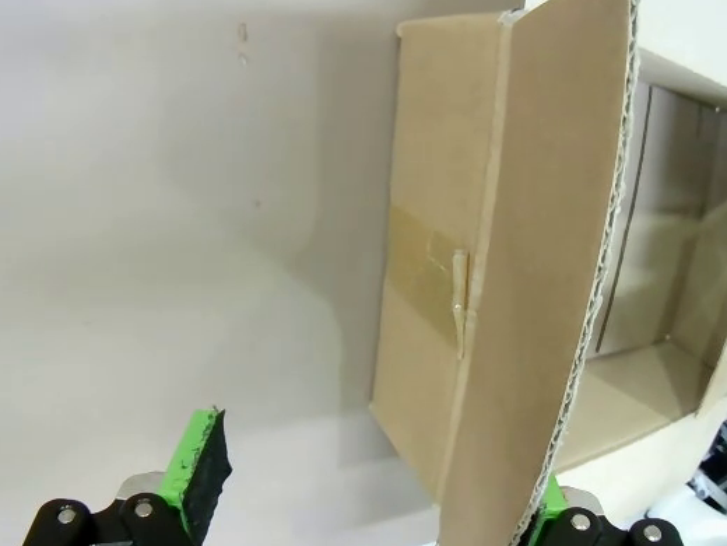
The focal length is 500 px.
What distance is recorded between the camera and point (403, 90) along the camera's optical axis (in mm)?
235

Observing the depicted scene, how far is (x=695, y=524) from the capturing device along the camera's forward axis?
501mm

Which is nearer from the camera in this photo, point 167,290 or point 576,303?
point 576,303

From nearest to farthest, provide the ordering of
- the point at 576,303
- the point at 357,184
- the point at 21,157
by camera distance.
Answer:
the point at 576,303, the point at 21,157, the point at 357,184

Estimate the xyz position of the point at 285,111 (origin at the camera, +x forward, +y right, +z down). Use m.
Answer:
(0.231, -0.036, -0.078)

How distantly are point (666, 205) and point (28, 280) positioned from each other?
0.421 meters

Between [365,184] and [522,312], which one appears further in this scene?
[365,184]

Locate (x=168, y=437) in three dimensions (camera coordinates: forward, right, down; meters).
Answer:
(0.249, -0.106, 0.088)

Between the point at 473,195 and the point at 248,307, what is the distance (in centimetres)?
13.0

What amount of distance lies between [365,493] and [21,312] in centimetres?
24.3

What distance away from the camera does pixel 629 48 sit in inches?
3.08

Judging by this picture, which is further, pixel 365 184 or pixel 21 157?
pixel 365 184

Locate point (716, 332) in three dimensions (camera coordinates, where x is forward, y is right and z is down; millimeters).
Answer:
(339, 287, 41)

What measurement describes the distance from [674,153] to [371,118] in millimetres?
249

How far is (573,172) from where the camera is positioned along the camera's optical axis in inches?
4.05

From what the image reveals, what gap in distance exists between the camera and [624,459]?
0.276m

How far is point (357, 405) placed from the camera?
296 millimetres

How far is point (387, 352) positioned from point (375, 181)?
0.091 metres

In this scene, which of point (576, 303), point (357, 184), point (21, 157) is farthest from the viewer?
point (357, 184)

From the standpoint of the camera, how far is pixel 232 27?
20.9 cm

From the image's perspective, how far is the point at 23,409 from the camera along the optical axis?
210 millimetres

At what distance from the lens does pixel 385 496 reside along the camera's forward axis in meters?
0.329

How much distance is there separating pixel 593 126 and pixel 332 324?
0.653 feet
